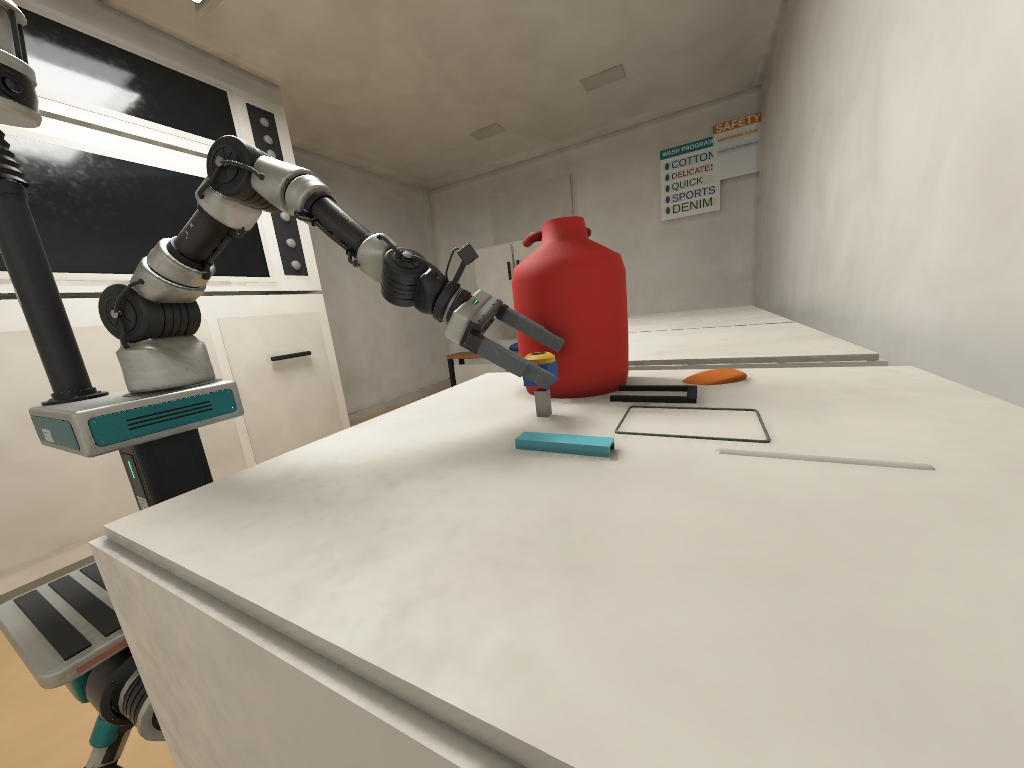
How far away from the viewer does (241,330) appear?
262.2cm

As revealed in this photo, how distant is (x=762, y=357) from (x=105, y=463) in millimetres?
3147

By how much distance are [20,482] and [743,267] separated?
5731 millimetres

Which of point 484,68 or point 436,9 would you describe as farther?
point 484,68

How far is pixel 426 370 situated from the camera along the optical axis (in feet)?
18.399

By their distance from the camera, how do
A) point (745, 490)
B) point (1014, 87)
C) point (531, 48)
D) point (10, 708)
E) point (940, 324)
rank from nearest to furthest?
1. point (745, 490)
2. point (1014, 87)
3. point (940, 324)
4. point (10, 708)
5. point (531, 48)

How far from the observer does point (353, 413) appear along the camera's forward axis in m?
4.365

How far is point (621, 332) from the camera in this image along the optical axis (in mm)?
707

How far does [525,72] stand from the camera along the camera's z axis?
302.2 cm

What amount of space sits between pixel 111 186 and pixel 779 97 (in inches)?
176.50

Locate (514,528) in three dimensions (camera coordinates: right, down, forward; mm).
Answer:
(2, 124, 311)

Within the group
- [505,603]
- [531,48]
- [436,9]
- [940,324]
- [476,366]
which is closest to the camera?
[505,603]

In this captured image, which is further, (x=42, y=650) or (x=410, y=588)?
(x=42, y=650)

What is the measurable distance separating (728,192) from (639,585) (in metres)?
4.852

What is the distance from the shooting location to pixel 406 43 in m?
2.562

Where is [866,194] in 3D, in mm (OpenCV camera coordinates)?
(1255, -671, 1284)

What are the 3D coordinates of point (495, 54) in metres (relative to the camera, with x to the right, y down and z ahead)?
(-0.126, -2.518, 2.770)

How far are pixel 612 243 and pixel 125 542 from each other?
491.2cm

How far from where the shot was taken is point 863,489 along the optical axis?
312mm

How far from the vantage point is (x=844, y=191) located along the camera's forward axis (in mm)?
1484

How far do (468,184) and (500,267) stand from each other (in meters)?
1.641

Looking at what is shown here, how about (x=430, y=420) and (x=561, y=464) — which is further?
(x=430, y=420)

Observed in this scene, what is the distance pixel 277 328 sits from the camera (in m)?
2.844
